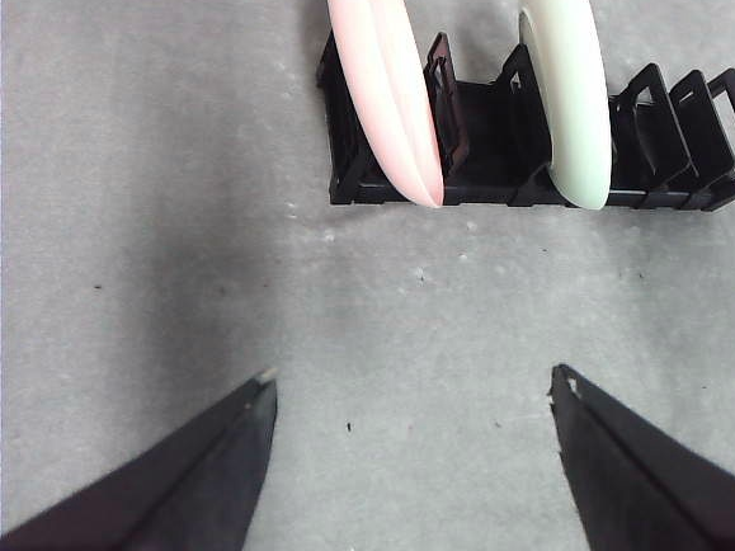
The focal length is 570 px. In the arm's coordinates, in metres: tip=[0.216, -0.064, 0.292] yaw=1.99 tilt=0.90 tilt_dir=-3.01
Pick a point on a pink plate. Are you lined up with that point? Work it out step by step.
Pink plate: at (376, 46)
Where the gripper would land if it went straight down: (268, 500)
Error right in the image ~ 0.013 m
Error up in the image ~ 0.211 m
Image right, in the arm's axes = (cos(yaw), sin(yaw)) = (cos(1.99), sin(1.99)) = (-0.407, 0.913)
Image up, in the arm's axes = (-sin(yaw), cos(yaw)) = (-0.913, -0.407)
Move = error right * image right + error up * image up = 0.013 * (-0.407, 0.913) + 0.211 * (-0.913, -0.407) = (-0.198, -0.074) m
New position = tip + move = (0.216, -0.064) + (-0.198, -0.074) = (0.018, -0.138) m
Length of the move = sqrt((-0.198)**2 + (-0.074)**2) = 0.211 m
Lined up (within 0.02 m)? 0.211 >= 0.02, so no
